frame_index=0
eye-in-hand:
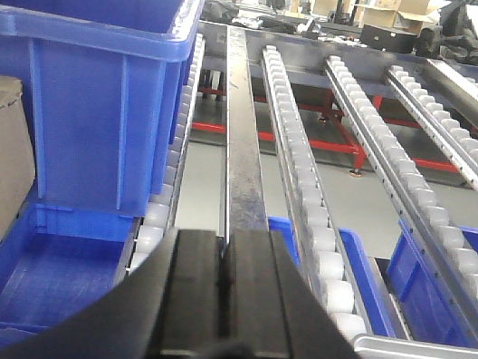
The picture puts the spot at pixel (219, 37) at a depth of 98cm.
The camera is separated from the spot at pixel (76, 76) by 32cm.
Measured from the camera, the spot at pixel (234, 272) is 10cm away.
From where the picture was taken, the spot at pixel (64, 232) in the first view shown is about 100cm away.
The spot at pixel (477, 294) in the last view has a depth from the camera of 44cm.
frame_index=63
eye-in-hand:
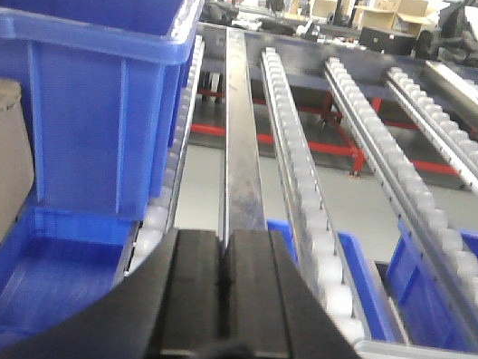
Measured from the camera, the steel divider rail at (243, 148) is 56cm away.
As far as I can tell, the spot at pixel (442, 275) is 47cm from the camera.
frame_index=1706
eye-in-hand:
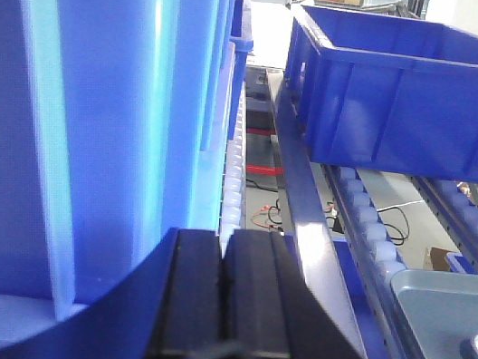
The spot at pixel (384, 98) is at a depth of 62cm.
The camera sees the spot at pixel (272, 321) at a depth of 8cm.
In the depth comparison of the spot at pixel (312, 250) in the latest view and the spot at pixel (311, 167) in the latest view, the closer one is the spot at pixel (312, 250) in the latest view.
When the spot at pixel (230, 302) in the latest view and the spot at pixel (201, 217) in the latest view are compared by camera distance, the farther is the spot at pixel (201, 217) in the latest view.
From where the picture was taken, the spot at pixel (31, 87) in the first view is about 32cm away.
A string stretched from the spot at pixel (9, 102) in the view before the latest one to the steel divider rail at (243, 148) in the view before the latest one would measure 30cm.
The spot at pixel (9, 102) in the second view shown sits 31cm from the camera.
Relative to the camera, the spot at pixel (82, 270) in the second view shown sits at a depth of 94cm.
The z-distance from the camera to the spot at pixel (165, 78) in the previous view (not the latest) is 35cm.
